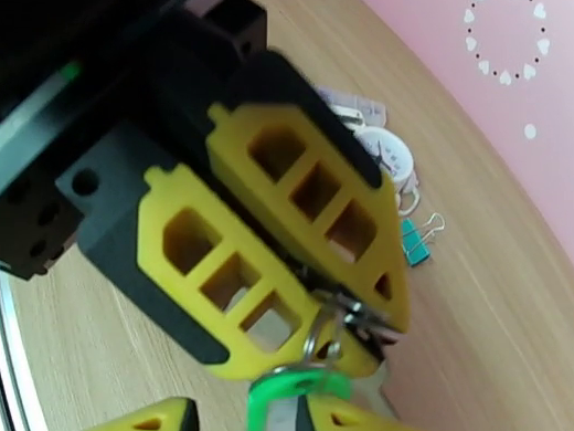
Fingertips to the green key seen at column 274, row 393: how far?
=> Distance is 9mm.
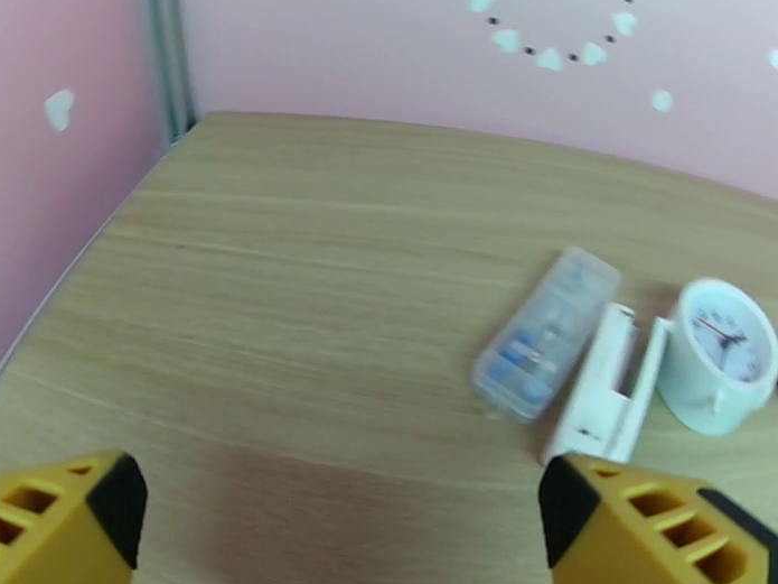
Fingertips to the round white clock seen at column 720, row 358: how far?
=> Distance is 229mm.
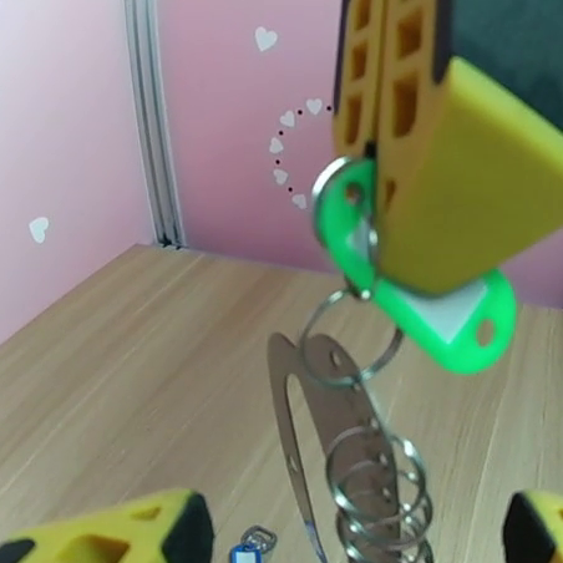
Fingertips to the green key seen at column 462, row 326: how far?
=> Distance is 40mm.
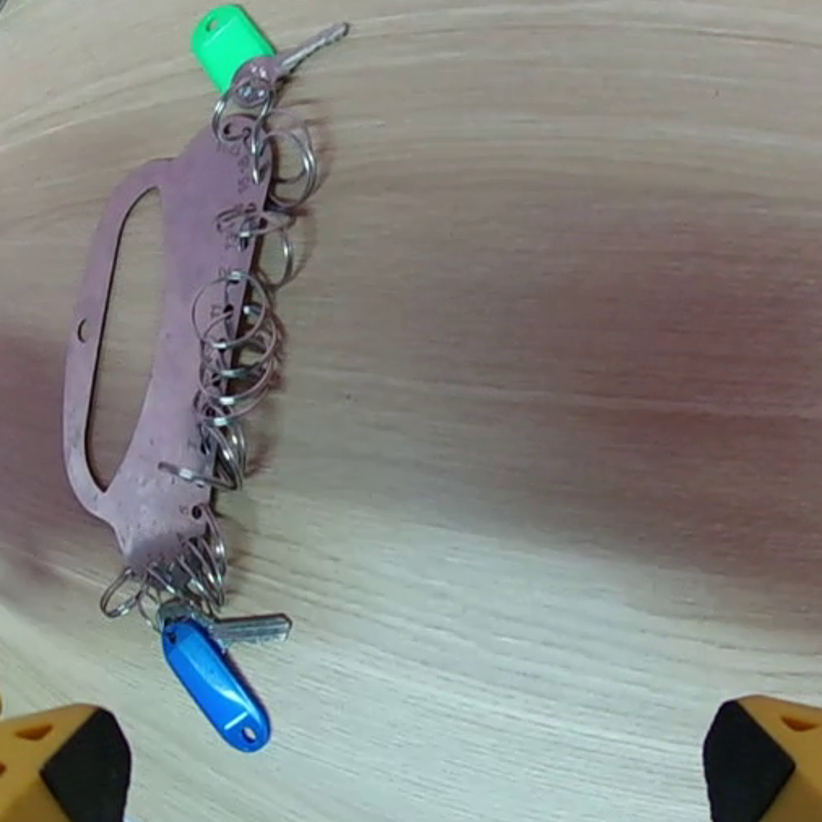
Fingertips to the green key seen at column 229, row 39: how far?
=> Distance is 209mm.
